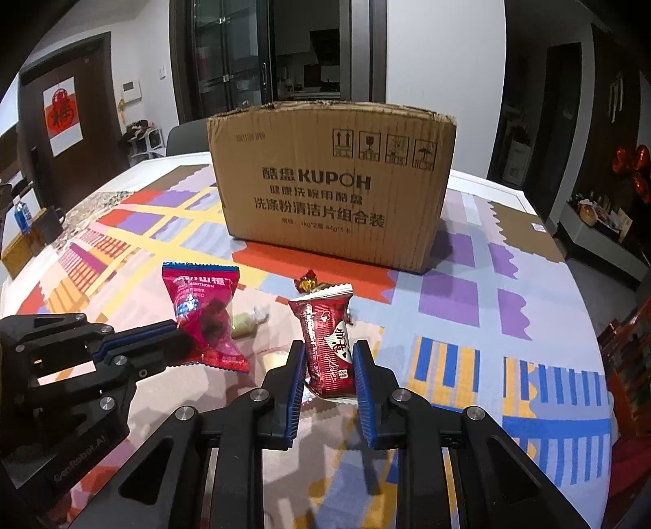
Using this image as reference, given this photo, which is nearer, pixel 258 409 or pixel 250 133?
pixel 258 409

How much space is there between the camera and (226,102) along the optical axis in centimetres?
136.3

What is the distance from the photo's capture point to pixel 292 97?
283.6cm

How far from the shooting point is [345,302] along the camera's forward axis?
0.411 ft

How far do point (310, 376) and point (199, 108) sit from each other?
2.20 metres

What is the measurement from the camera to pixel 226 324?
0.14 meters

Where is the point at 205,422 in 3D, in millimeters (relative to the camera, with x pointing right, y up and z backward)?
(-41, -47, -65)

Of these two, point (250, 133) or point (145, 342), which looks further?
point (250, 133)

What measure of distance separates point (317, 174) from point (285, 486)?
0.785ft

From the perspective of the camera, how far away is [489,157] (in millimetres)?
1004

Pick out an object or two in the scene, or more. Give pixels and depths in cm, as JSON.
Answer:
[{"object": "brown cardboard box", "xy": [332, 183], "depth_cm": 20.7}, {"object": "tablecloth", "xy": [488, 285], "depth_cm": 23.6}]

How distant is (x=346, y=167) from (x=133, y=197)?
0.61 meters

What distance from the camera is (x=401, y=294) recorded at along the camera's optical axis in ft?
0.76

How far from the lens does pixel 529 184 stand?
89.36 inches

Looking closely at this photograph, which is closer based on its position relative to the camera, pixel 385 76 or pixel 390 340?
pixel 390 340

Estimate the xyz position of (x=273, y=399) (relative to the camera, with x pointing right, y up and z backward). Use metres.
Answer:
(-0.019, -0.040, -0.076)

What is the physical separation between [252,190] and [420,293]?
19.8 cm

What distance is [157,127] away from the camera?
152.1 cm
